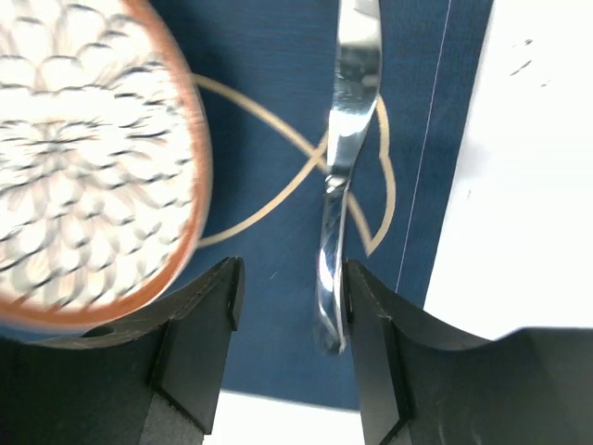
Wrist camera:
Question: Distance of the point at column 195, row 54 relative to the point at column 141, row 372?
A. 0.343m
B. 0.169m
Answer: B.

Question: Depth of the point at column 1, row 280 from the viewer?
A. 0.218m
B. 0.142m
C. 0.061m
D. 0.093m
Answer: A.

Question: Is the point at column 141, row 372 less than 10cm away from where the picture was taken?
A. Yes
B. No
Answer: A.

